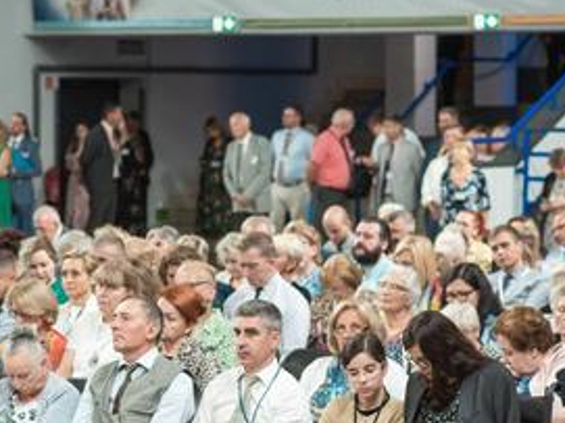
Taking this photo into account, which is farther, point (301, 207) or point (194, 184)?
point (194, 184)

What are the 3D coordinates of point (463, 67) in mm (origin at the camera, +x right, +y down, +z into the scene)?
(1903, -1508, 23223)

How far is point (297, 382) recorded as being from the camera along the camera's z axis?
852 cm

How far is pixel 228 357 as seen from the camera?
31.3 ft

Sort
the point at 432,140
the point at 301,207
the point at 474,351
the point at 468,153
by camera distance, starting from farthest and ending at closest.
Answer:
the point at 432,140, the point at 301,207, the point at 468,153, the point at 474,351

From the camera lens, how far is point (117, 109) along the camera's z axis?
20532 millimetres

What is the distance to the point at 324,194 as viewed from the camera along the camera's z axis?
1877 centimetres

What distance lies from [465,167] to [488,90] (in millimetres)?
7771

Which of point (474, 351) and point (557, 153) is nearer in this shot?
point (474, 351)

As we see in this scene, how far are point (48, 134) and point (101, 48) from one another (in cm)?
113

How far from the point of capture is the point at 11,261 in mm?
10912

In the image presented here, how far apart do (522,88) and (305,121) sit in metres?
2.35

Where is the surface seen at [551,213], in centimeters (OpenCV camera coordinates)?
(167, 1, 1371)

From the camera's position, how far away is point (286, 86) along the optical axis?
78.5ft

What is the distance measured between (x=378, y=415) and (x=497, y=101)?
1529 centimetres

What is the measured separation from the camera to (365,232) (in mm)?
12824

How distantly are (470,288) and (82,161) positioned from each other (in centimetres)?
1048

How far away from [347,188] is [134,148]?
2744mm

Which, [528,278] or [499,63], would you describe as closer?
[528,278]

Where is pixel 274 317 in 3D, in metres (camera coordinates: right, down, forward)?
(-0.03, 0.41, 8.55)

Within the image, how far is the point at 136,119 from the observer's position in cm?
2125

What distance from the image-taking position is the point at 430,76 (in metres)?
23.1

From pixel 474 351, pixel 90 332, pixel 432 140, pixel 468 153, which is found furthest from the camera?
pixel 432 140
